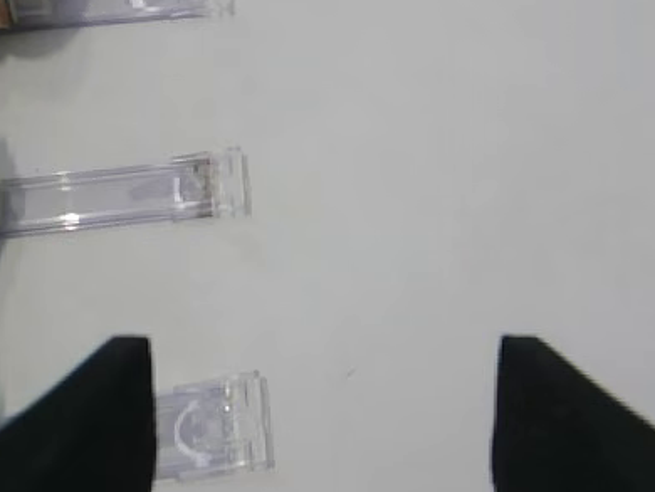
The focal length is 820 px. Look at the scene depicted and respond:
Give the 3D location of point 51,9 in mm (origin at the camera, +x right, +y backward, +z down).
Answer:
(-161, -476, -138)

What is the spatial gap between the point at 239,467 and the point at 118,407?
0.236 m

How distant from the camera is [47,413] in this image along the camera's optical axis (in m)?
0.093

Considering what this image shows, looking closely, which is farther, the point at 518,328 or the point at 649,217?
the point at 649,217

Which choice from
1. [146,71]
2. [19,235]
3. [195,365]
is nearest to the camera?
[195,365]

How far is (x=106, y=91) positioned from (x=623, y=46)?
0.293 meters

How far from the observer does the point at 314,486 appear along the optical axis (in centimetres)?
32.5

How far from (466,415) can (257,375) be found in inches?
3.50

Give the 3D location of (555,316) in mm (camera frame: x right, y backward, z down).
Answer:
(102, -369, 31)

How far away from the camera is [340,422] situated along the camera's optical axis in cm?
34.0

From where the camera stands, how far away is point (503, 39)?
472 mm

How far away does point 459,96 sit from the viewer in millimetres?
447

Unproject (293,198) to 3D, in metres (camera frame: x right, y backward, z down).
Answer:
(-0.017, -0.406, -0.023)

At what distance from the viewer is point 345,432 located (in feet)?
1.108

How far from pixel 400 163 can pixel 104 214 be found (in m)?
0.150

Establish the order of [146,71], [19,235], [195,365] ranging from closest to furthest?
[195,365] < [19,235] < [146,71]

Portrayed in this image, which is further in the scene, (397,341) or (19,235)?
(19,235)

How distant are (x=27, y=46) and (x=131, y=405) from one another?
1.345ft

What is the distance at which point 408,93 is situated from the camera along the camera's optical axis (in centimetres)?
44.8

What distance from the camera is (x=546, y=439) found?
0.100 meters

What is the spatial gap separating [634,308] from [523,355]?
0.936ft

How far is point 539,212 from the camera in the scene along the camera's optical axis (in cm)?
40.2

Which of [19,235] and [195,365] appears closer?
[195,365]
